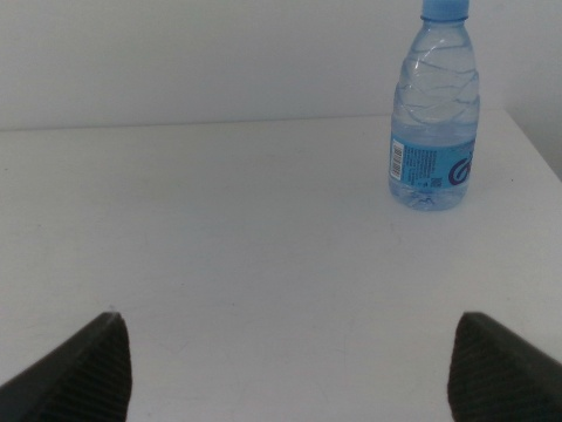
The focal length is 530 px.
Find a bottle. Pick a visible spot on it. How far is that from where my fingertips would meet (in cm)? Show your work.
Where the fingertips would meet: pixel (287, 356), depth: about 11.9 cm
Bottle: pixel (434, 110), depth: about 39.7 cm
Forward = object depth - fingertip depth = 39.7 - 11.9 = 27.8 cm
Right of the fingertips: about 12.8 cm
Down from the fingertips: about -10.9 cm
Distance = sqrt(forward^2 + right^2 + down^2) = sqrt(27.8^2 + 12.8^2 + (-10.9)^2) = 32.5 cm
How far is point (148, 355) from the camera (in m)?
0.325
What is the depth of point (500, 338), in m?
0.100
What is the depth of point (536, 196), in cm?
45.1
